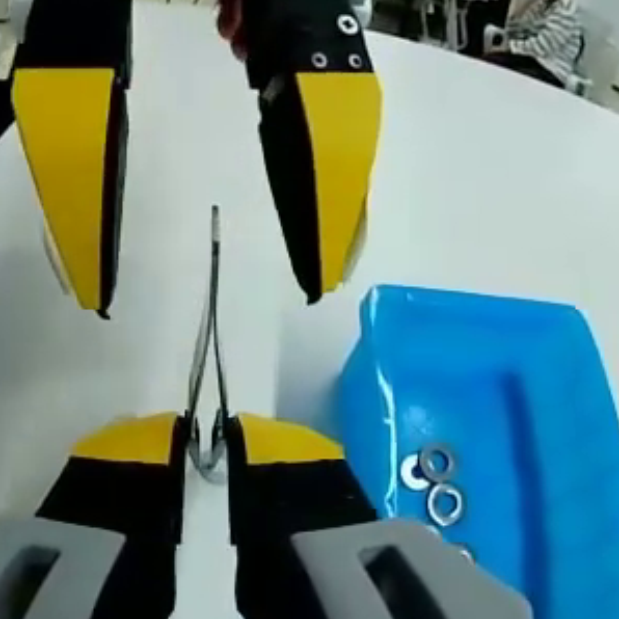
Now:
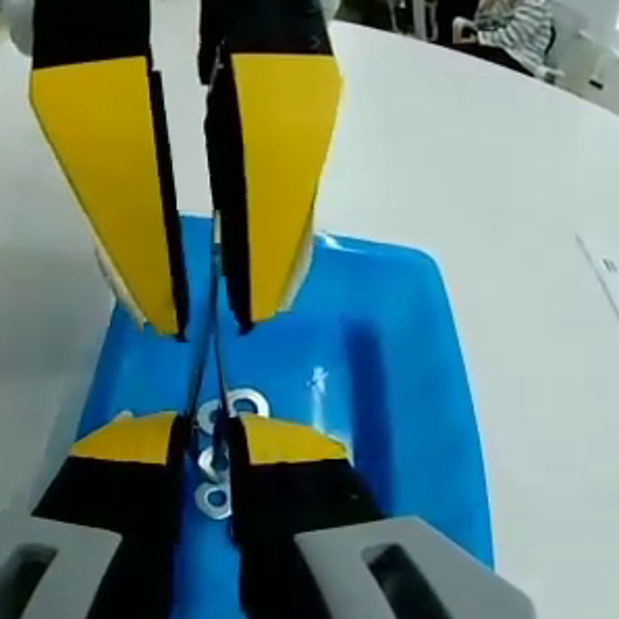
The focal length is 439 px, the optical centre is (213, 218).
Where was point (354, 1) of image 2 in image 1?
[387, 8]
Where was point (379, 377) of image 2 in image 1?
[529, 414]
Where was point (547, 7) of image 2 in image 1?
[576, 16]
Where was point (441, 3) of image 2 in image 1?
[471, 10]
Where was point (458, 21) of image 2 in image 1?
[489, 29]
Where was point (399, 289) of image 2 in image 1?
[553, 338]
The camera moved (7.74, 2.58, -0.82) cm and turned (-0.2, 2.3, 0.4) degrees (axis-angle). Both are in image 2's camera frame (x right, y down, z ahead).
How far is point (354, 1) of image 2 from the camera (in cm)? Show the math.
Match in image 1: (387, 8)
Lens distortion: too large to triangulate
Depth ~ 230.6 cm
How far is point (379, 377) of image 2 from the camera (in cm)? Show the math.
Match in image 1: (529, 414)
Lens distortion: too large to triangulate
Depth ~ 17.4 cm
